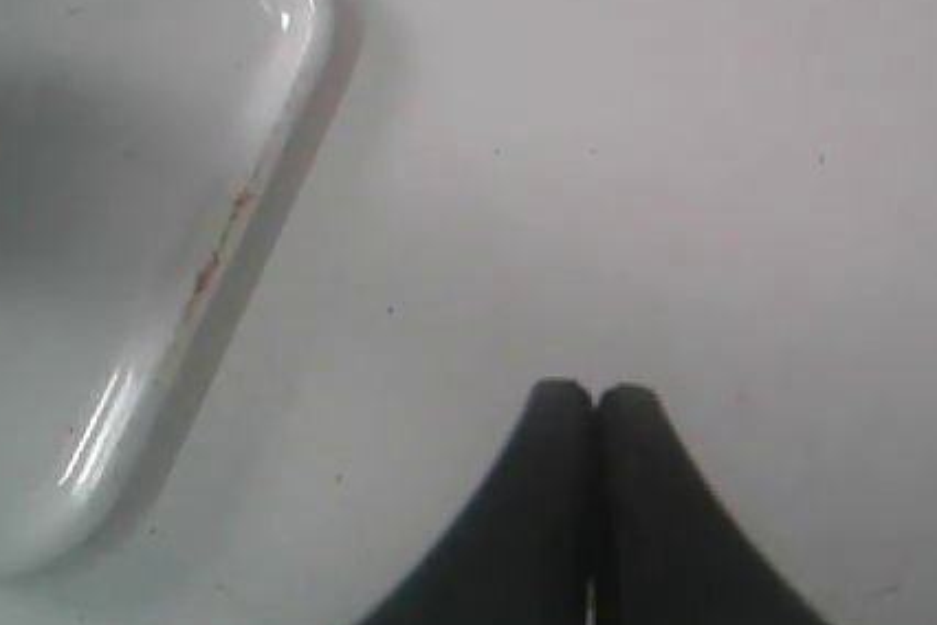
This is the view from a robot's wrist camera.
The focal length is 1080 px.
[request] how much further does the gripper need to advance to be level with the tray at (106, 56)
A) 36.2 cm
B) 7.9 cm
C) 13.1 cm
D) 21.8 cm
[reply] D
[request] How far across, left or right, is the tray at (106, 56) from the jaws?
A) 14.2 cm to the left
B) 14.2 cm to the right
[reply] A
